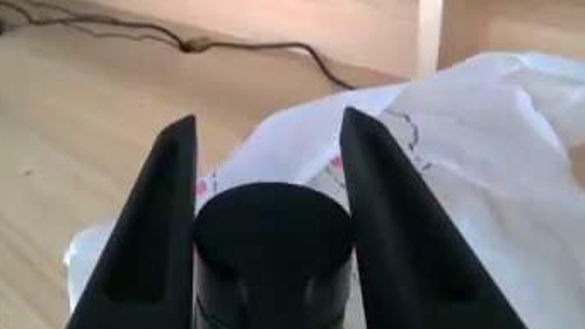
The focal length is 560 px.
spatial distance point (x=318, y=162) to point (x=23, y=181) (centimeters): 29
point (x=318, y=162) or point (x=154, y=116) nearer camera: point (x=318, y=162)
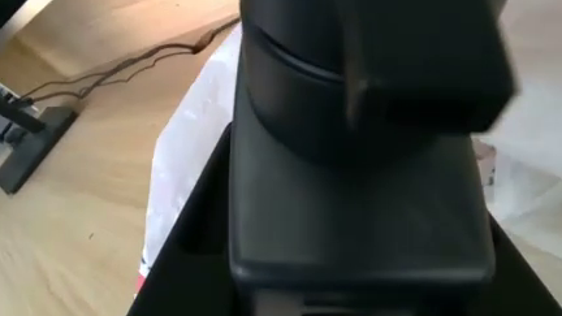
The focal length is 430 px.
spatial distance point (x=513, y=129) to point (x=52, y=226) (centimeters): 51
point (x=25, y=288) or point (x=18, y=48) nearer camera: point (x=25, y=288)
